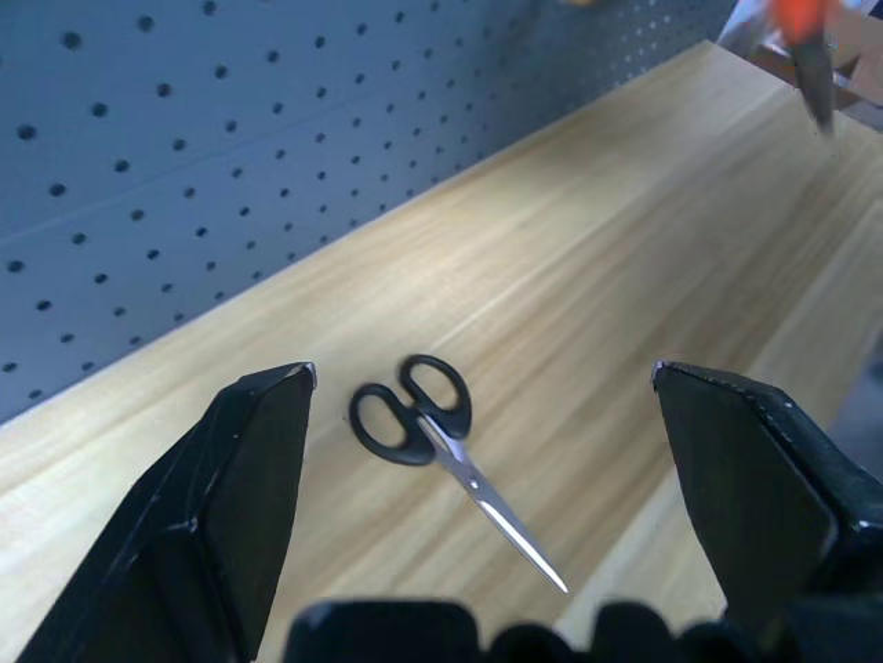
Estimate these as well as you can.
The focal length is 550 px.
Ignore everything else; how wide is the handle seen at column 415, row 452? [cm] 3.1 cm
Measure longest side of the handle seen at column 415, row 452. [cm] 5.3 cm
